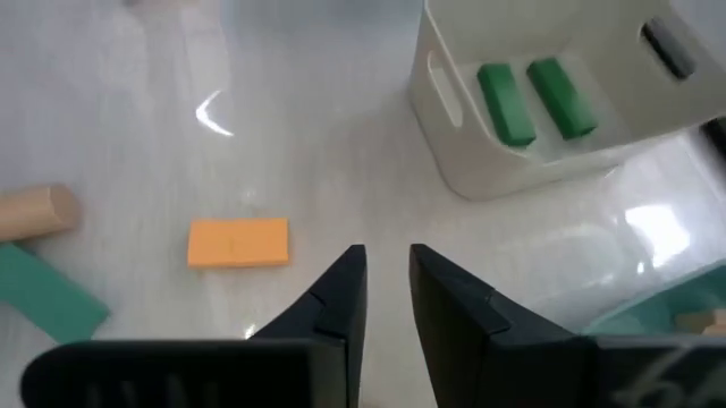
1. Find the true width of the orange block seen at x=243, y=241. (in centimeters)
3.0 cm.
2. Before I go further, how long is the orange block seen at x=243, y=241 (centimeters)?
6.0 cm.
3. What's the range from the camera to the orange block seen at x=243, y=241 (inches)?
9.1 in.
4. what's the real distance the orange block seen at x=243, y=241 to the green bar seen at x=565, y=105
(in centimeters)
26.8 cm.
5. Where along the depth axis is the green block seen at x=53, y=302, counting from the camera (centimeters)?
20.6 cm.
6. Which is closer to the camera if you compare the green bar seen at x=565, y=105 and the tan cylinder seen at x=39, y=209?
The tan cylinder.
